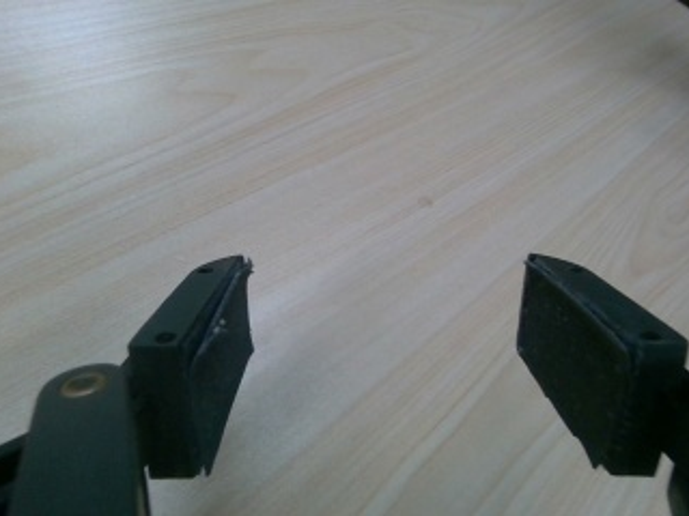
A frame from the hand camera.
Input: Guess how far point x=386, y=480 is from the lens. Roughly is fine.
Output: 13 cm
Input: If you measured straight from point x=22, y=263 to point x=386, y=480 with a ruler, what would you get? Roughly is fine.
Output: 13 cm
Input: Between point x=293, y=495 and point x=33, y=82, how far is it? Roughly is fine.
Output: 18 cm
